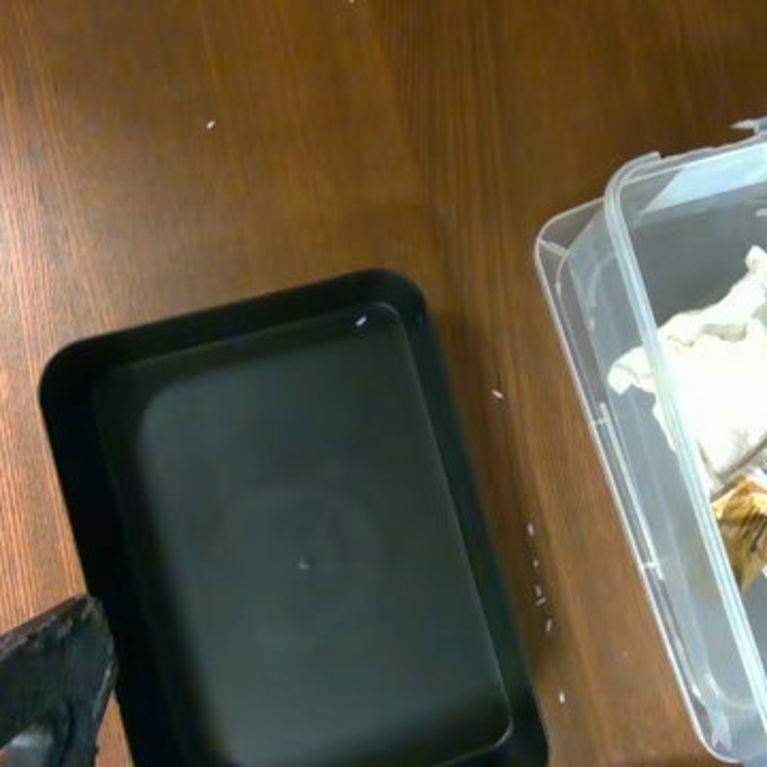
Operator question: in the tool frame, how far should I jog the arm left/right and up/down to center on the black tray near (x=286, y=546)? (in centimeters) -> left 9.0 cm / down 16.4 cm
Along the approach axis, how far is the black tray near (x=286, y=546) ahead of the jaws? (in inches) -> 8.6 in
